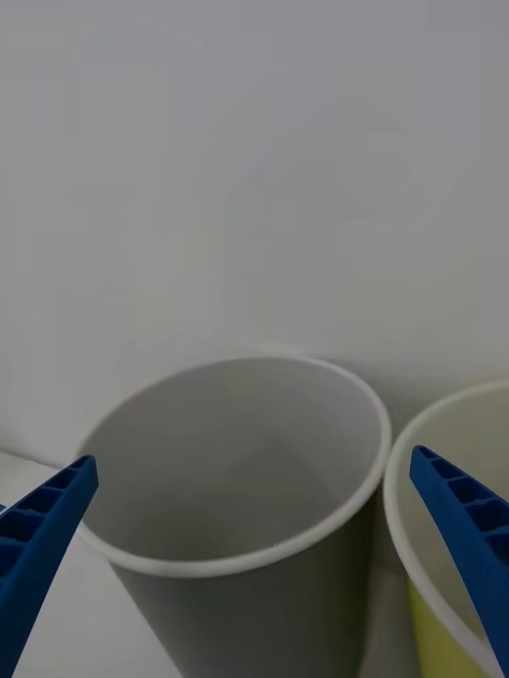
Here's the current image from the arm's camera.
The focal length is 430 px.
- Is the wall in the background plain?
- Yes
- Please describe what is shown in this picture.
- Two blue gripper fingers extend in from the sides of the view, with two round, open-topped containers, one gray and one yellowish-green on the outside, standing side by side before a plain pale wall.
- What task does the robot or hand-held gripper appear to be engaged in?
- Approaching open containers
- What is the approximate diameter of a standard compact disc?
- A standard compact disc is approximately 12 centimeters in diameter.
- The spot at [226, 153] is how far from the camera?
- 0.311 m.
